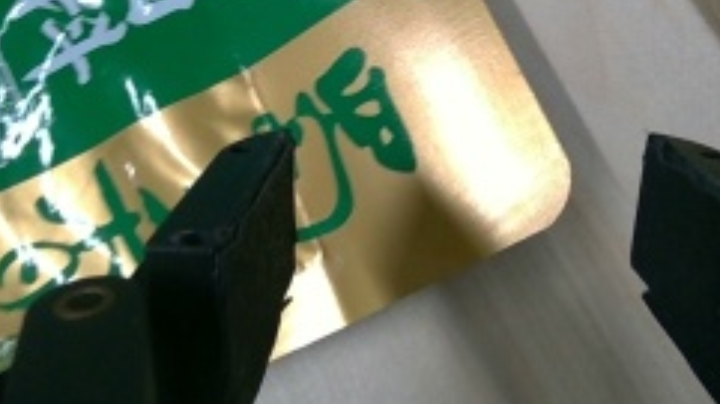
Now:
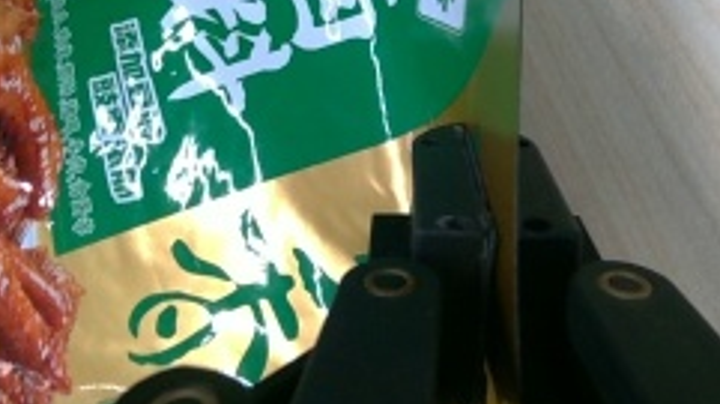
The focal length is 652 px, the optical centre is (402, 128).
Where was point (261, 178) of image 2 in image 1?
[108, 133]
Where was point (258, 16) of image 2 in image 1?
[95, 1]
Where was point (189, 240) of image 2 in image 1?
[51, 195]
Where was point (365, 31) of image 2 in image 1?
[187, 3]
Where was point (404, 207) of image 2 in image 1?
[229, 140]
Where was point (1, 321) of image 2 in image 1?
out of view
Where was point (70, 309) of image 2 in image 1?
out of view
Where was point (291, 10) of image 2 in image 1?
out of view
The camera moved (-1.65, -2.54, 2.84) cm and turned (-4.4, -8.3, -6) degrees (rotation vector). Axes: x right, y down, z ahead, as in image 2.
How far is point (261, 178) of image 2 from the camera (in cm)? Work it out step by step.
Match in image 1: (108, 133)
Lens distortion: small
Without the rotation = (108, 133) rotated by (4.4, 8.3, 6) degrees = (218, 59)
Disparity in y = 59 − 178 = -119 px
Pixels from centre = 59 − 128 = -69 px
Depth = (focal length × move down − pixels from centre × move ahead) ÷ disparity = (652 × (-2.54) − (-69) × 2.84) ÷ (-119) = (-1656.08 − (-195.96)) ÷ (-119) = -1460.12 ÷ (-119) = 12.3 cm
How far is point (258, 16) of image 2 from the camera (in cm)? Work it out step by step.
Match in image 1: (95, 1)
Lens distortion: small
Without the rotation = (95, 1) rotated by (4.4, 8.3, 6) degrees = (216, -69)
Disparity in y = -69 − 16 = -85 px
Pixels from centre = -69 − 128 = -197 px
Depth = (focal length × move down − pixels from centre × move ahead) ÷ disparity = (652 × (-2.54) − (-197) × 2.84) ÷ (-85) = (-1656.08 − (-559.48)) ÷ (-85) = -1096.6 ÷ (-85) = 12.9 cm
